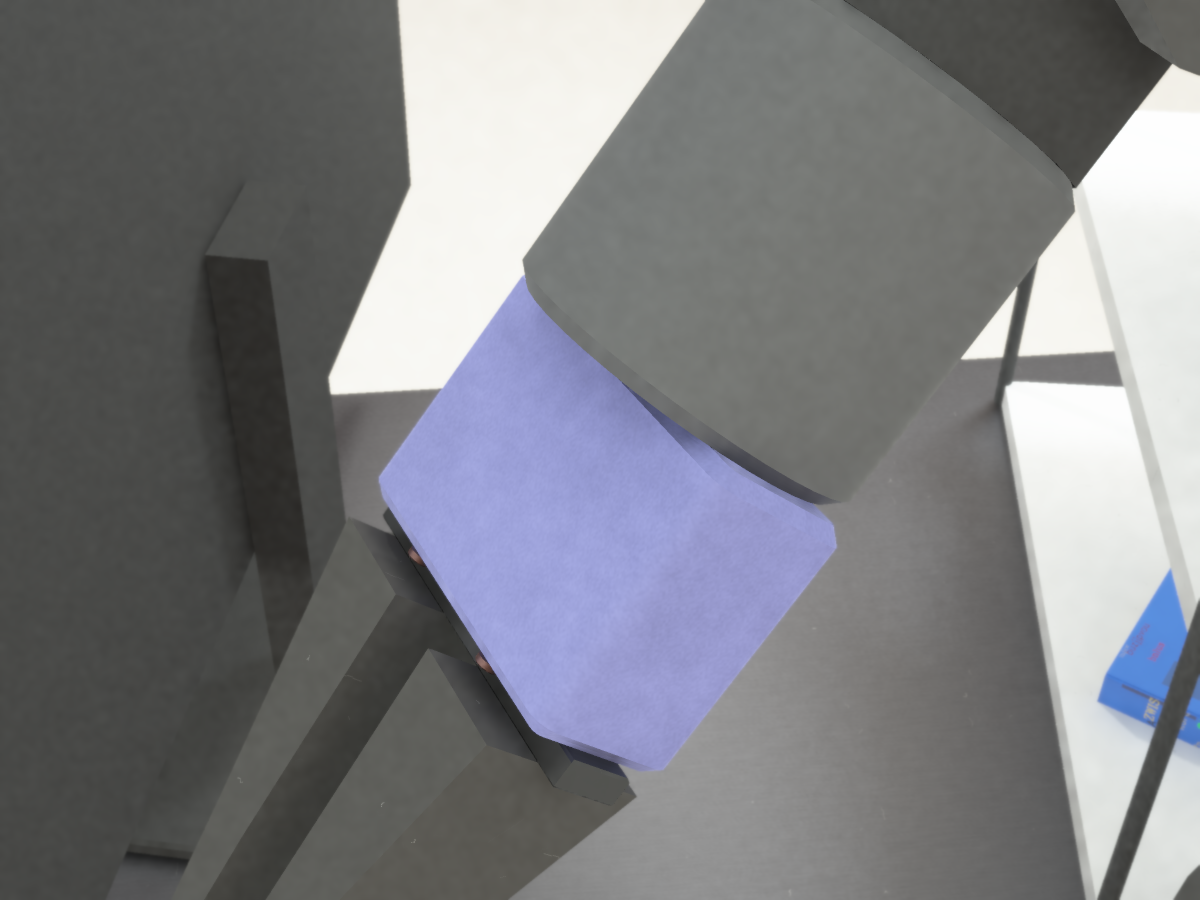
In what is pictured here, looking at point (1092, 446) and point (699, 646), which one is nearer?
point (699, 646)

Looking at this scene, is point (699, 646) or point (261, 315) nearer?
point (699, 646)

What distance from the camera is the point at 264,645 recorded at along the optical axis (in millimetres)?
868

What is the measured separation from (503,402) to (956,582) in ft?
2.131

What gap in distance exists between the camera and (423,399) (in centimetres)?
103.7

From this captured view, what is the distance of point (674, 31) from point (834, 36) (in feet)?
8.384

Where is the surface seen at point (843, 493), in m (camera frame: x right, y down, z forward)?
(0.041, 0.007, 0.290)

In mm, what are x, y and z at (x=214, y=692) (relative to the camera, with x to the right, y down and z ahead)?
(-191, 120, 844)

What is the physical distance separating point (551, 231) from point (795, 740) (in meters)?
0.585

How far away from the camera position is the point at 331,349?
862 millimetres

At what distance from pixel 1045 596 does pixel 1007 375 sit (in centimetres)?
17.9

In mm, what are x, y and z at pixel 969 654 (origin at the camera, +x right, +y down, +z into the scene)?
(191, 106, 882)

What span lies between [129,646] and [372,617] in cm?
33.7

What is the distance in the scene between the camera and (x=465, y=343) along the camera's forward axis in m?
2.102

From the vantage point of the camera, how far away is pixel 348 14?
831 millimetres

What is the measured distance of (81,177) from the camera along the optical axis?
54.1cm

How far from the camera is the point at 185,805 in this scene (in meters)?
0.791

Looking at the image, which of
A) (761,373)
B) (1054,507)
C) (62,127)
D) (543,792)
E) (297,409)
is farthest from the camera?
(1054,507)

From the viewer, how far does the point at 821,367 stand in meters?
0.269

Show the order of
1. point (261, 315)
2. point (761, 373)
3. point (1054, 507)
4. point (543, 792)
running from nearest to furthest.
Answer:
point (761, 373) → point (543, 792) → point (261, 315) → point (1054, 507)

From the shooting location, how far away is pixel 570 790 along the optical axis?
0.927 ft

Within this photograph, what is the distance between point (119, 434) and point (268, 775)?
296mm
